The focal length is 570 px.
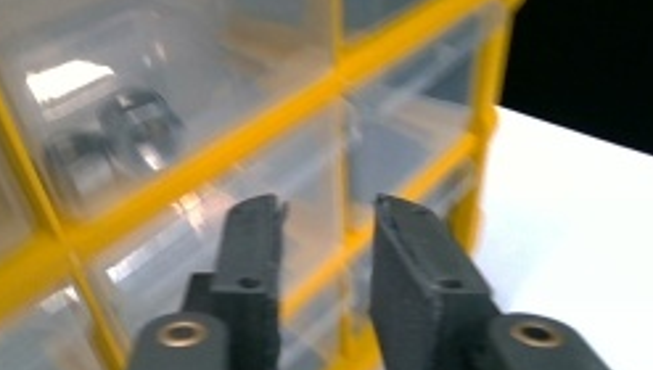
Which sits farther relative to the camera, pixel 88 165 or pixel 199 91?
pixel 199 91

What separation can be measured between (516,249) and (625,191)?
0.380ft

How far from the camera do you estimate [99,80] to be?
5.69 inches

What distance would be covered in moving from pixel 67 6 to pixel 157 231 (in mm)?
73

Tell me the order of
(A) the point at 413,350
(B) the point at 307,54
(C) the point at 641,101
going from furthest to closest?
(C) the point at 641,101 > (B) the point at 307,54 > (A) the point at 413,350

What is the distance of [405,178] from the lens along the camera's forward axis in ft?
1.03

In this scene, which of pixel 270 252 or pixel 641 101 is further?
pixel 641 101

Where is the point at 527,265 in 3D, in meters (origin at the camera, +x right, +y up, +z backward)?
(0.143, -0.058, -0.426)

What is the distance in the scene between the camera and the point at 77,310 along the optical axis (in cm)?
16.1

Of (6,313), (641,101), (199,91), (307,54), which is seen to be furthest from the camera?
(641,101)

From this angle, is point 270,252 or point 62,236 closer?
point 270,252

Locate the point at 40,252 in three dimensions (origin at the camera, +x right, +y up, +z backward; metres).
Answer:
(-0.078, -0.018, -0.148)

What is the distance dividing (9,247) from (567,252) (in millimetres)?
391

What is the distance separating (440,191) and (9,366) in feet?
0.81

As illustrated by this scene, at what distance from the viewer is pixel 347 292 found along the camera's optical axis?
11.28 inches

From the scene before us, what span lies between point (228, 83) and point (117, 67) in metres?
0.04

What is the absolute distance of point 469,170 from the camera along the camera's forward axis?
357 millimetres

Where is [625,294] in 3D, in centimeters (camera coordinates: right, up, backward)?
(19.8, -7.4, -40.2)

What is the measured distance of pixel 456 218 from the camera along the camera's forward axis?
391mm

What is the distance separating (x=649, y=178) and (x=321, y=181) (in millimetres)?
360

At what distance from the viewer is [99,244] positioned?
16.0cm

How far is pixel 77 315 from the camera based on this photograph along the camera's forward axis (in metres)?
0.16

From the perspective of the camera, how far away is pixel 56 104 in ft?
0.45
